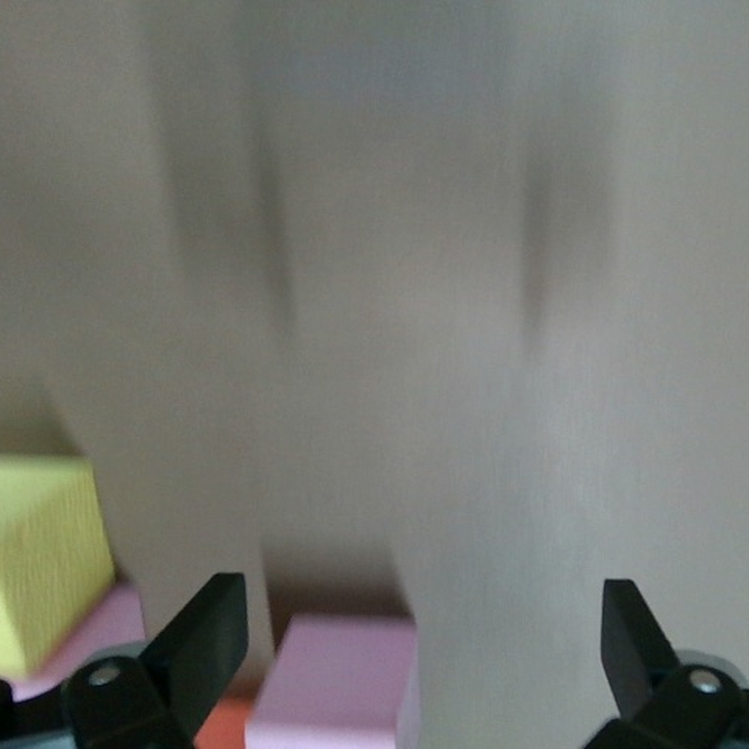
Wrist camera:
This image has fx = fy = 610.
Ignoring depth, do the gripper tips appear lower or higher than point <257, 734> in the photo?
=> Higher.
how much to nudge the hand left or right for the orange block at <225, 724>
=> 0.113 meters left.
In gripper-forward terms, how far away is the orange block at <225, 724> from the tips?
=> 0.135 meters.
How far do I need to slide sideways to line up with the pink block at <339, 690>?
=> 0.041 meters left.
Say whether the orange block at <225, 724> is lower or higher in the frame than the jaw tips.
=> Lower.
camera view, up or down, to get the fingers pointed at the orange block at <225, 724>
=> Down.
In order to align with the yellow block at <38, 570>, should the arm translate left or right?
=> Left.
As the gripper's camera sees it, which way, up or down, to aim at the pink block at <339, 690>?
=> Down.
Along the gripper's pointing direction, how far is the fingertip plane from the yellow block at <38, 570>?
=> 0.071 meters.
